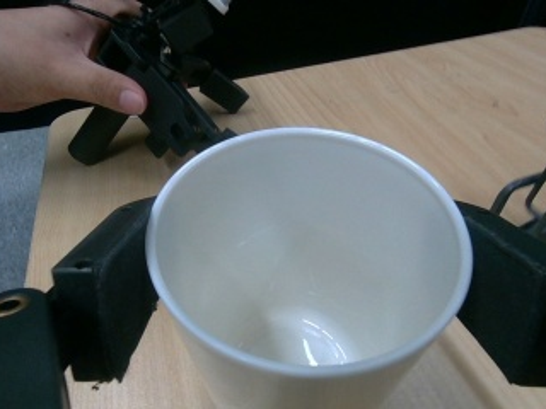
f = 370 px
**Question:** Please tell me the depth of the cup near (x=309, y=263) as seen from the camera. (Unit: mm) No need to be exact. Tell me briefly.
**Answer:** I'd estimate 144 mm.

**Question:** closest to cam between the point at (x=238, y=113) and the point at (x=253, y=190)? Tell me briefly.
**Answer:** The point at (x=253, y=190) sits closer.

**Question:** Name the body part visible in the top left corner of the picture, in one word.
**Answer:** Hand

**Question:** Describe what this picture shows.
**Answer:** A black gripper holds an empty white cup above a light wooden table, while a person's hand rests on a black mechanical device behind it.

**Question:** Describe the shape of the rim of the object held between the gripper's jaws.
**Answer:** Round, like a circle

